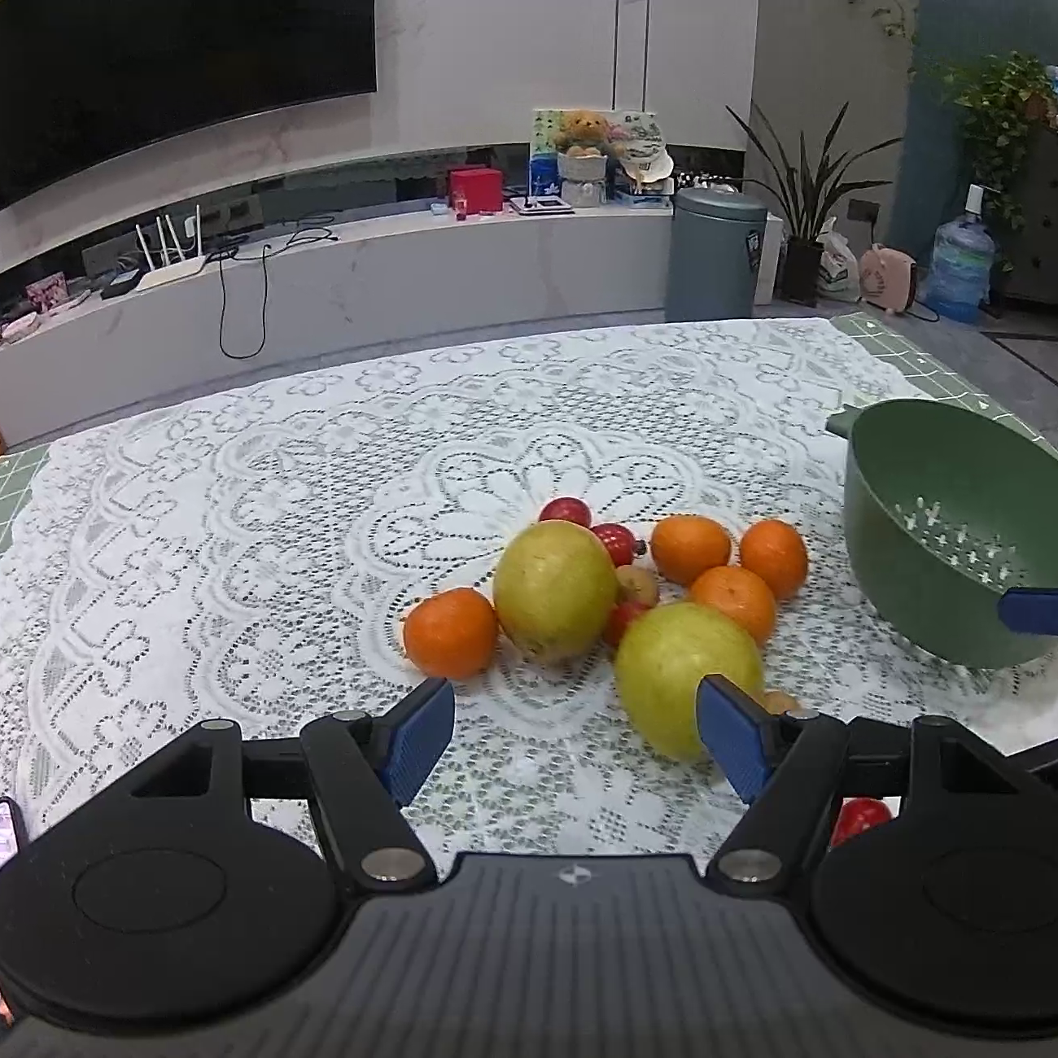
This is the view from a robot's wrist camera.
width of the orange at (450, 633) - 1.8 in
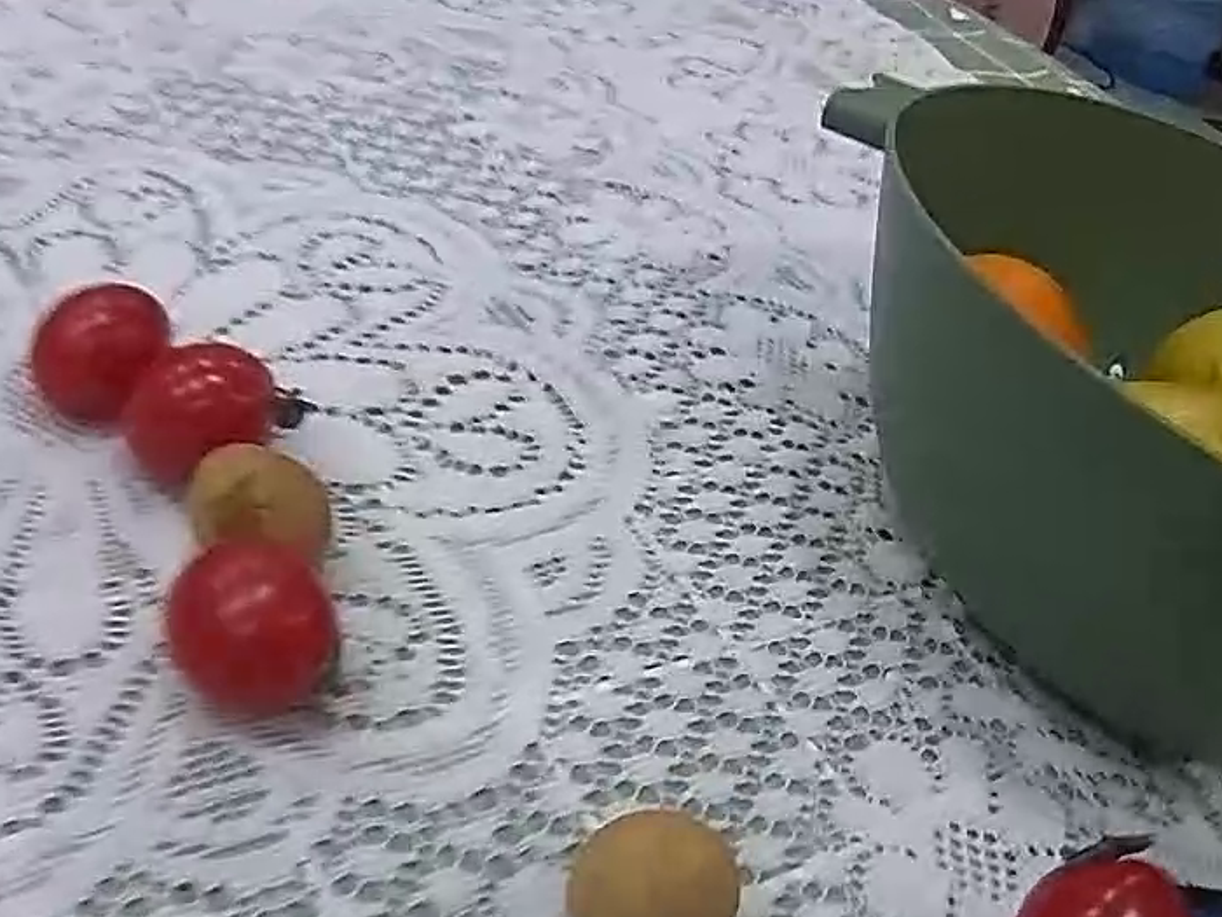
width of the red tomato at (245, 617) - 1.2 in
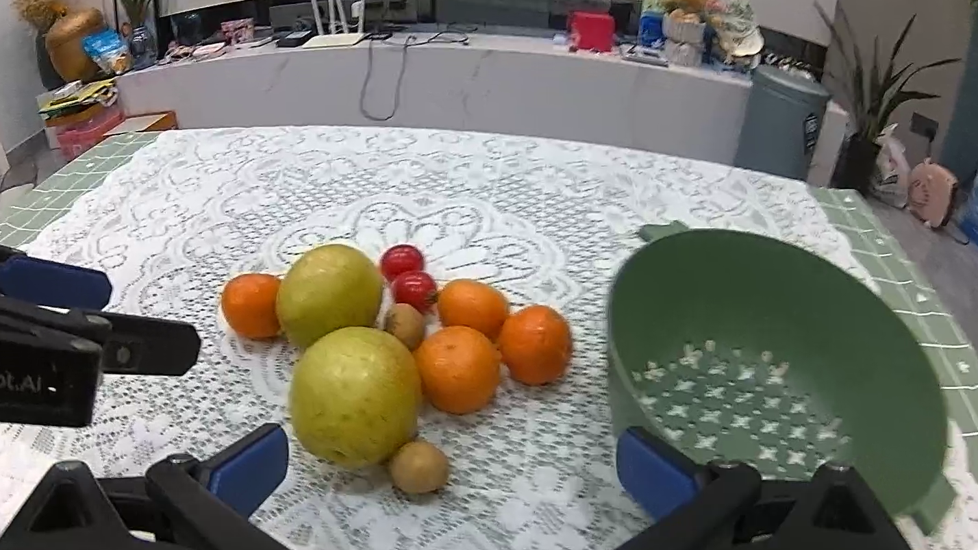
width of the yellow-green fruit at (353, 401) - 2.4 in
